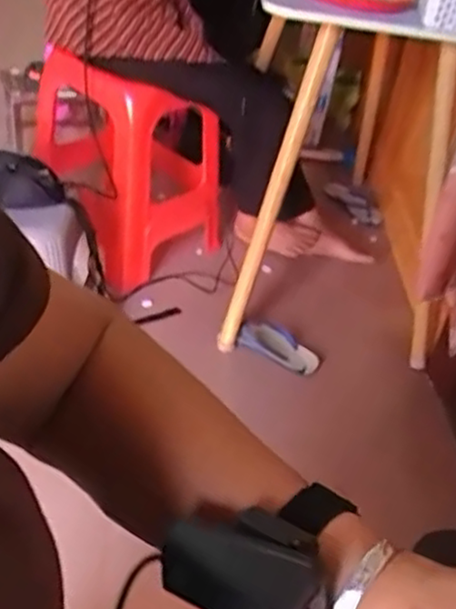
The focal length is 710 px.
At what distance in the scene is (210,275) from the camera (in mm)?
1852

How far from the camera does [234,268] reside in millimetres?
1798

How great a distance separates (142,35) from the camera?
1.45 metres

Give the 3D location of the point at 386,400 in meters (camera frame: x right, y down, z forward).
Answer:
(0.400, 0.243, 1.770)

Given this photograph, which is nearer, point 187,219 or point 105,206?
point 105,206

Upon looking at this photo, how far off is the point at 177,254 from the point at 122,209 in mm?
287

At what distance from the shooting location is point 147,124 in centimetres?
161.9

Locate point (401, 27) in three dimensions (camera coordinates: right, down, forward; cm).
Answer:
(30.9, -49.0, 131.2)

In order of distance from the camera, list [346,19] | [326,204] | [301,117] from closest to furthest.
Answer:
[346,19]
[301,117]
[326,204]

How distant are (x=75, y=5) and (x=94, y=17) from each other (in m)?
0.04

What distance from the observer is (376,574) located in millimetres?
275

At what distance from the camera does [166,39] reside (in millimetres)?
1449

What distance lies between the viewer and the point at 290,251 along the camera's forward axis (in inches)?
74.41

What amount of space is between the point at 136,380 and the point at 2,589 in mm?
145

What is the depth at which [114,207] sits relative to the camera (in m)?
1.63

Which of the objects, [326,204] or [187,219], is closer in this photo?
[187,219]

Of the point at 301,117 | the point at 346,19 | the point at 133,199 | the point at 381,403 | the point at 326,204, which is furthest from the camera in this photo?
the point at 326,204

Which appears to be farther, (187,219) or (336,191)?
(336,191)

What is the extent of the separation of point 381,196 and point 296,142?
883 mm

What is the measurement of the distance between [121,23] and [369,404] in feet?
3.45

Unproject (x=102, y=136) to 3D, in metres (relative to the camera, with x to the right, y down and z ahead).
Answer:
(-0.278, -0.368, 1.618)

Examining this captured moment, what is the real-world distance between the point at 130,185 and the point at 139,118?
14.4cm

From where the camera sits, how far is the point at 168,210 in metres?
1.87
